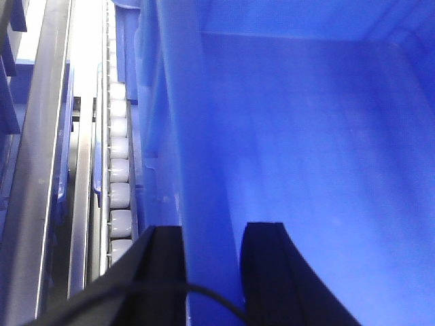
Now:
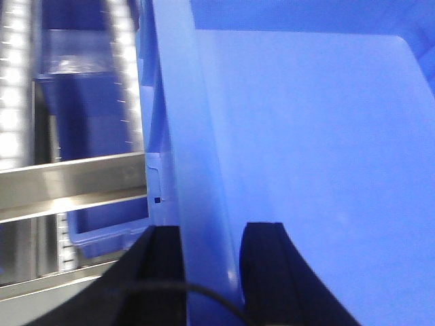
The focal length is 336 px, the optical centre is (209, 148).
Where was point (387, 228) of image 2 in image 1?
[385, 239]
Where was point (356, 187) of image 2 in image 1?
[354, 198]
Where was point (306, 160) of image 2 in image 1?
[304, 172]
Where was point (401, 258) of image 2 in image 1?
[399, 269]
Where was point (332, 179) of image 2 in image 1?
[329, 191]
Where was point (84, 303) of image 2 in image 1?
on the gripper
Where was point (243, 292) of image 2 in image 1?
on the gripper
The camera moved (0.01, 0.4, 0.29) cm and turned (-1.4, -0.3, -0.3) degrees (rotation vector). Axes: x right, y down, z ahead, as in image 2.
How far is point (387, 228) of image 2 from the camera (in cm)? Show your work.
Match in image 1: (385, 239)
Lens distortion: small
Corrected for the turn = (385, 239) rotated by (1.4, 0.3, 0.3) degrees = (386, 231)
Parallax in y = 231 - 228 = 3 px, too small to triangulate
Estimated depth ≈ 28.9 cm
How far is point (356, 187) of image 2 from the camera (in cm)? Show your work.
Match in image 1: (354, 198)
Lens distortion: small
Corrected for the turn = (354, 198) rotated by (1.4, 0.3, 0.3) degrees = (355, 191)
Parallax in y = 191 - 187 = 4 px, too small to triangulate
Estimated depth ≈ 29.9 cm
